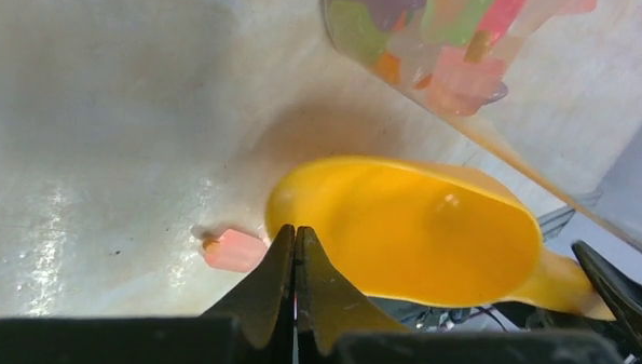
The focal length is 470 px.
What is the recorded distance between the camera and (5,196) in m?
0.100

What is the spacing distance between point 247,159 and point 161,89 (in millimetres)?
43

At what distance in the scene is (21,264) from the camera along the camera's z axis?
0.371 ft

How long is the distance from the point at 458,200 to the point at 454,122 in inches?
3.07

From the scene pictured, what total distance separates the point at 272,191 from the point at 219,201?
0.067 ft

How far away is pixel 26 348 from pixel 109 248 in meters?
0.107

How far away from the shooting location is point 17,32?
0.270ft

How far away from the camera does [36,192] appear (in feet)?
0.342

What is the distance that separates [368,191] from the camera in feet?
0.607

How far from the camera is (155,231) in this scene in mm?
139

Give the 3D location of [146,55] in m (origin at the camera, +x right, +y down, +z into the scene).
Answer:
(-0.039, -0.028, 0.102)

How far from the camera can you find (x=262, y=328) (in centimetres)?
7.3

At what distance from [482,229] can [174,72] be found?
144 mm

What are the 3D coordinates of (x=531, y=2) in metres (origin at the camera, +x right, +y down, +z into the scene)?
(0.044, -0.038, 0.100)

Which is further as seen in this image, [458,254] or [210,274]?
[458,254]

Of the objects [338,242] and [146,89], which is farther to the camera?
[338,242]

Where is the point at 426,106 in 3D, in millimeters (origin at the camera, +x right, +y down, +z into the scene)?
(29, -21, 130)

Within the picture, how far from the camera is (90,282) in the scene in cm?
13.3

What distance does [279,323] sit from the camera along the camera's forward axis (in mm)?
76

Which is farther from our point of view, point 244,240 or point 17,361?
point 244,240

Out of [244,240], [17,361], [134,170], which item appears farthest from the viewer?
[244,240]

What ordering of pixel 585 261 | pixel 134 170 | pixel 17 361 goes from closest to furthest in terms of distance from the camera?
pixel 17 361
pixel 134 170
pixel 585 261

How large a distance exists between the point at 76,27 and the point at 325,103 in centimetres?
8.4
